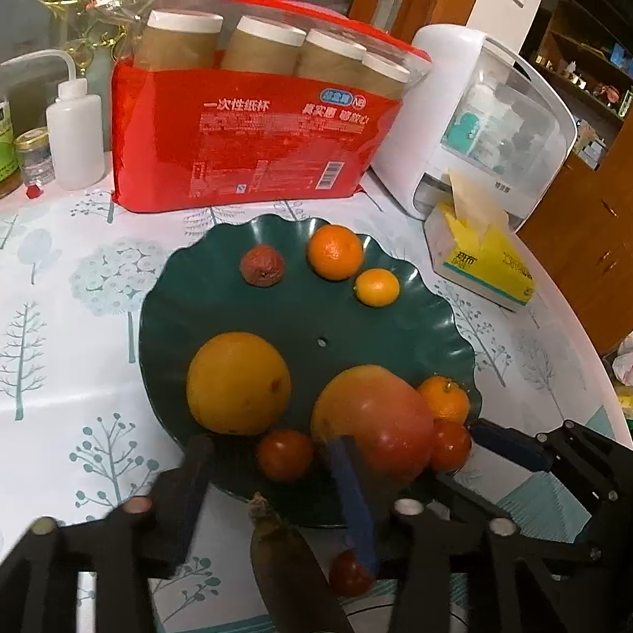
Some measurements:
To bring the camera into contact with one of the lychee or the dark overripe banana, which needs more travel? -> the lychee
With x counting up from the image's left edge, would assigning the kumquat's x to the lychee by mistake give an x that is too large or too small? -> too large
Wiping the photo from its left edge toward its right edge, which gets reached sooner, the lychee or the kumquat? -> the lychee
